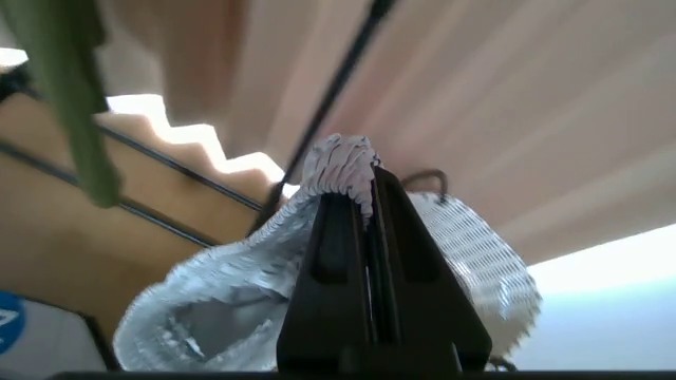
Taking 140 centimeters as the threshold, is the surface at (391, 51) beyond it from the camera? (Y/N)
N
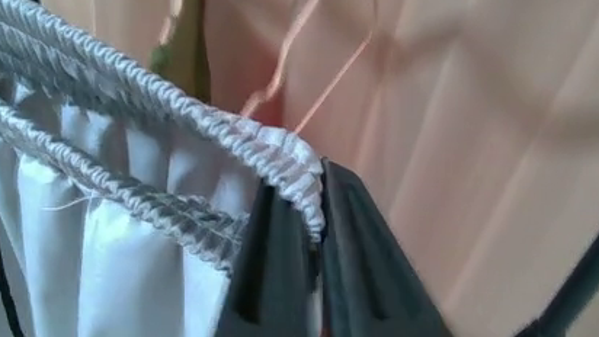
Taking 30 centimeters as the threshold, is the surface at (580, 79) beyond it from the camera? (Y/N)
Y
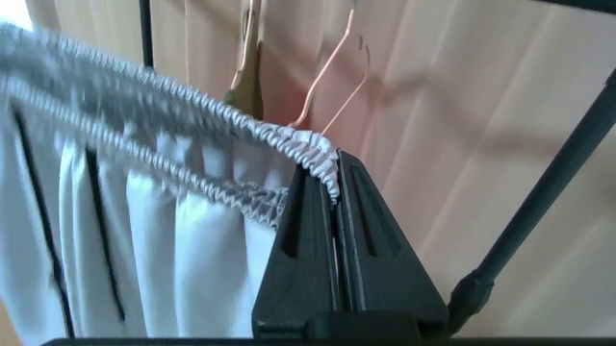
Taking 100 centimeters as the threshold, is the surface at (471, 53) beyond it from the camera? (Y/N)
N
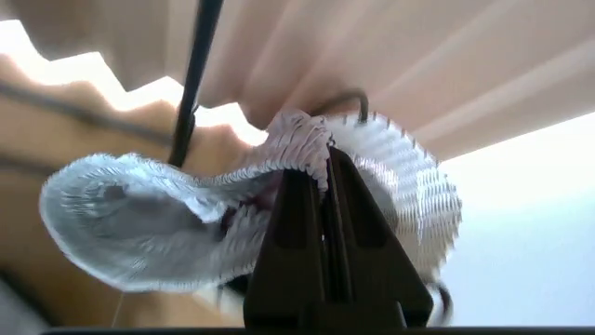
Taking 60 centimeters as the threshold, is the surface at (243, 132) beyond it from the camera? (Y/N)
Y
